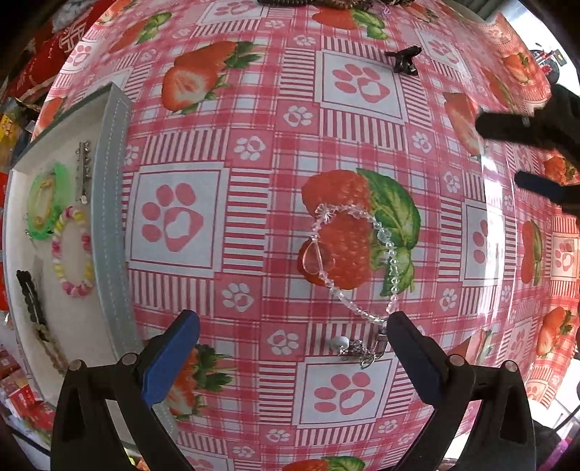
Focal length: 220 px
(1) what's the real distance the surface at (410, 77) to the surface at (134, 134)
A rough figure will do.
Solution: ~246 mm
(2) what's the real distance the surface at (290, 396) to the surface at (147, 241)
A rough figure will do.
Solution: ~148 mm
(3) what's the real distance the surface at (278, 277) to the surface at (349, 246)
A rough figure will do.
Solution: ~48 mm
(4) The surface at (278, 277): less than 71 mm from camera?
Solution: No
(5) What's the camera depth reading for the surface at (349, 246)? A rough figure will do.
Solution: ~136 mm
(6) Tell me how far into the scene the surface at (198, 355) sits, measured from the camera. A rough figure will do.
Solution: ~131 mm
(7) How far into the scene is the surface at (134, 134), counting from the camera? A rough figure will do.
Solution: ~126 mm
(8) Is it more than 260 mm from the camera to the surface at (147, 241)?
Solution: No
